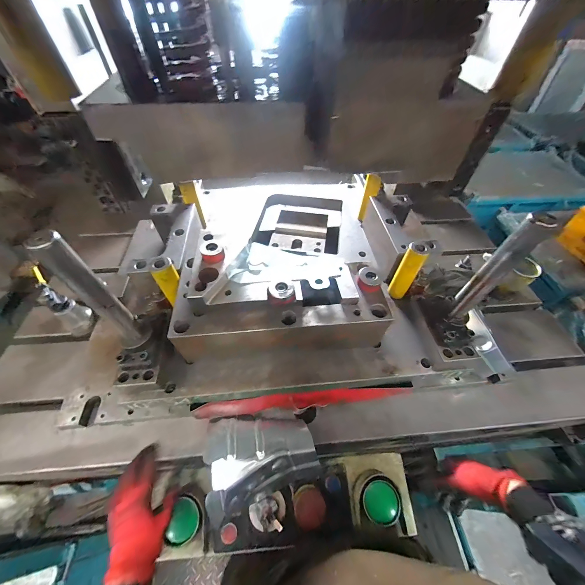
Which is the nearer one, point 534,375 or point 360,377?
point 360,377

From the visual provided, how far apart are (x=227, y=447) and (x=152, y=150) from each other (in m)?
0.472

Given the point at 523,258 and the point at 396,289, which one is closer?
the point at 396,289

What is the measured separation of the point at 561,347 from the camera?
27.02 inches

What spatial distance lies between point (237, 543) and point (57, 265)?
0.551m

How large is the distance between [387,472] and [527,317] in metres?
0.593

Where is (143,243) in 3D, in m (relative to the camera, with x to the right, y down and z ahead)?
(-0.476, -0.157, 0.812)

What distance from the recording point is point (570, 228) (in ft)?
5.408

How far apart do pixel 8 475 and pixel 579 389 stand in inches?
51.09

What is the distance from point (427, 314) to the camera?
50.5 centimetres

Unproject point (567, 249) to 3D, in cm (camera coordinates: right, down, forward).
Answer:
(186.5, -28.9, 172.3)

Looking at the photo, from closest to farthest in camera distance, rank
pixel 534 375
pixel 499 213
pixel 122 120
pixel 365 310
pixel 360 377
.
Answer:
pixel 122 120 → pixel 365 310 → pixel 360 377 → pixel 534 375 → pixel 499 213

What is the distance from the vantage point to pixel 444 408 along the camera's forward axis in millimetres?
613

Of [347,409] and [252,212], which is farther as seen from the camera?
[252,212]

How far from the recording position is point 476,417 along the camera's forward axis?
595 millimetres

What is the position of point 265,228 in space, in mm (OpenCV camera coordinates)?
(-89, -209, 828)

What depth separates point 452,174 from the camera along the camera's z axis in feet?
0.893

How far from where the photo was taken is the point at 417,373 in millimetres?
494

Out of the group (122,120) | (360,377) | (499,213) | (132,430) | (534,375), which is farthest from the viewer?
(499,213)

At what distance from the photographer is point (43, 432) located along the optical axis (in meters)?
0.565

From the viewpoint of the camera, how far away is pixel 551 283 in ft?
5.188

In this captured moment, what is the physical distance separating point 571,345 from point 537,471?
107.2 centimetres

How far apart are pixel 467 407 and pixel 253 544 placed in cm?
54.3
